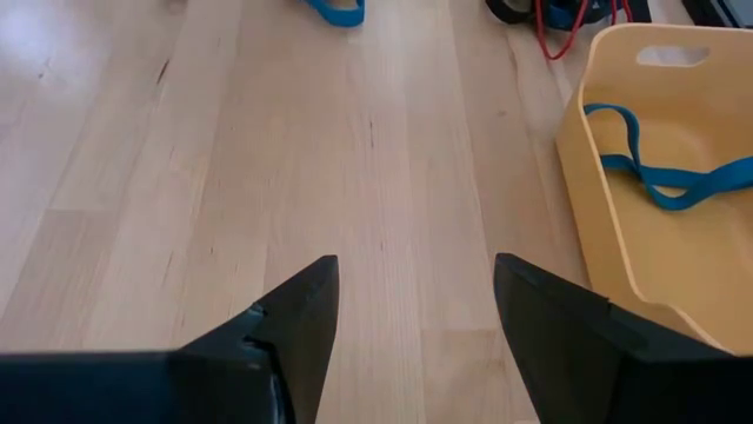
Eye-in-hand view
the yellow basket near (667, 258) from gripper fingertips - 0.231 m
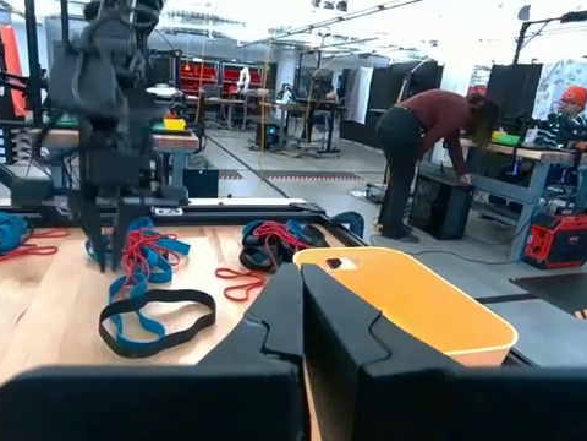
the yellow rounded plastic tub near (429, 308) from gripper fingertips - 0.371 m
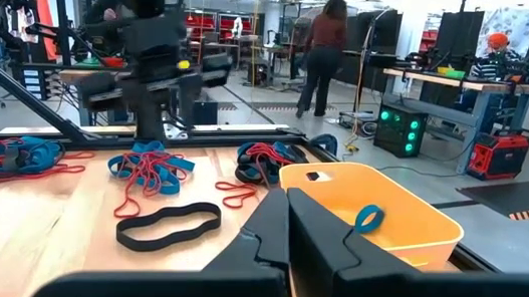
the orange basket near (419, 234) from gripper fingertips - 0.339 m
